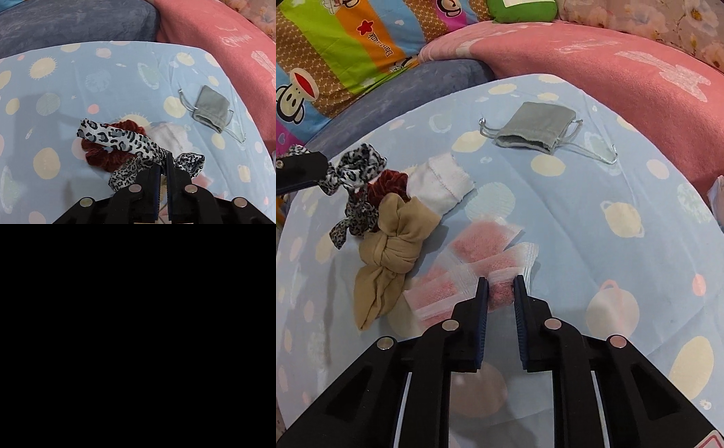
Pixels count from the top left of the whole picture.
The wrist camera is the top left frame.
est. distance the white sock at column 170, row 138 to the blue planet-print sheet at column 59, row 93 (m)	0.21
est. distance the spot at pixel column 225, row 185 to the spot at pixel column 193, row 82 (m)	0.23
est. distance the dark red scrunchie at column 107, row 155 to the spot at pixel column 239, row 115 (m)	0.30
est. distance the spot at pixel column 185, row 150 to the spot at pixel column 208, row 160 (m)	0.07
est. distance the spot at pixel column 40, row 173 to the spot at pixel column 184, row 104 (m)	0.28
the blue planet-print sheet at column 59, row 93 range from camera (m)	0.26
